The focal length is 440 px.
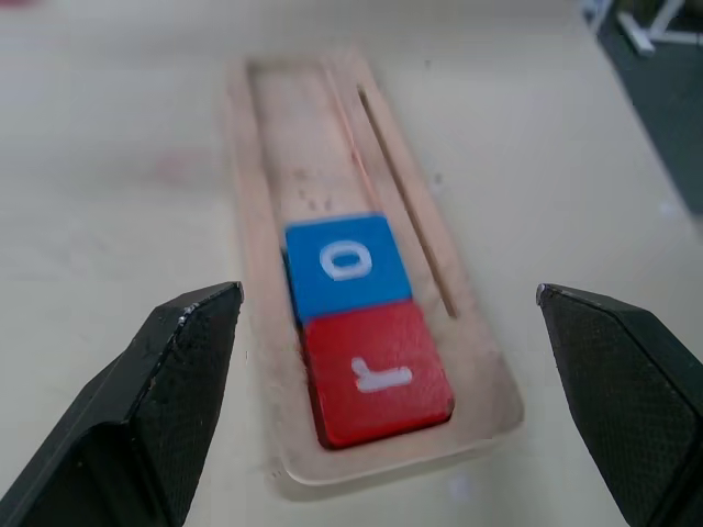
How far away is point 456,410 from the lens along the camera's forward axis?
0.101 m

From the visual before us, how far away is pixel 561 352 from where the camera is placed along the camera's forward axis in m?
0.091

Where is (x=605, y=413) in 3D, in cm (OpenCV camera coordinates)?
(4.5, 2.6, 7.6)

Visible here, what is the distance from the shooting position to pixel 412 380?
0.330 ft

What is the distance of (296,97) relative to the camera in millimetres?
159

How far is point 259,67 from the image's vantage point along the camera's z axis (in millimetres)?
166

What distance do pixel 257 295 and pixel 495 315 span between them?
65 mm

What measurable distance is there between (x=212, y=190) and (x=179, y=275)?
3.1cm

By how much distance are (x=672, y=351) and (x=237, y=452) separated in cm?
8.3

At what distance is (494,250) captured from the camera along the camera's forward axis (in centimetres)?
13.2

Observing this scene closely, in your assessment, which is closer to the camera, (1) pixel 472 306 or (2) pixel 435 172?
(1) pixel 472 306

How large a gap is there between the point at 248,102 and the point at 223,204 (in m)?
0.047

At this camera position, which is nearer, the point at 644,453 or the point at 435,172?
the point at 644,453

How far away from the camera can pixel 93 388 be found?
0.060m

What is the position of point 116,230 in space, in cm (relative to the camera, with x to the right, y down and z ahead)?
(-6.7, -1.0, 12.2)

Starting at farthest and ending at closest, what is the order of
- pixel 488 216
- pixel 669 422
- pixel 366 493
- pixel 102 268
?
pixel 488 216 → pixel 102 268 → pixel 366 493 → pixel 669 422

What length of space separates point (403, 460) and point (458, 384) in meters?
0.022

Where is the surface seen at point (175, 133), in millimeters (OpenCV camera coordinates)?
(-59, -45, 143)

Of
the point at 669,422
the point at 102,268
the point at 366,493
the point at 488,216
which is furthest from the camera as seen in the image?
the point at 488,216

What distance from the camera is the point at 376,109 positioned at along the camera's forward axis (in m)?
0.159

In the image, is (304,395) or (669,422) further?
(304,395)

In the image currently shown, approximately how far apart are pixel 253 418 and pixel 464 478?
4.9 cm

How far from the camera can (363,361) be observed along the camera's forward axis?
10.2 centimetres
